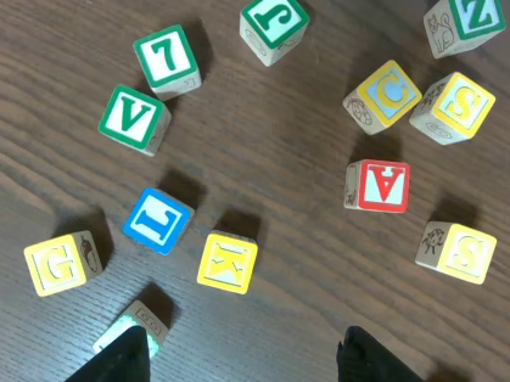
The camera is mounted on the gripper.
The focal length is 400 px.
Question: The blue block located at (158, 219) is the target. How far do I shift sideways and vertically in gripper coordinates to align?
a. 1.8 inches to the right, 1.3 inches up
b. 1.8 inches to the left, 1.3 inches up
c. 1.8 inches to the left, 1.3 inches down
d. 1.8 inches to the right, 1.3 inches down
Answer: c.

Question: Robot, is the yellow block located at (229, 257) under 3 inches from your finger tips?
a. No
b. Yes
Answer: a.

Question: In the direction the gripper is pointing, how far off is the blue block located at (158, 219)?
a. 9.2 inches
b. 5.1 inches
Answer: b.

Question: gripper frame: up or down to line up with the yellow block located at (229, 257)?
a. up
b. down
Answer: b.

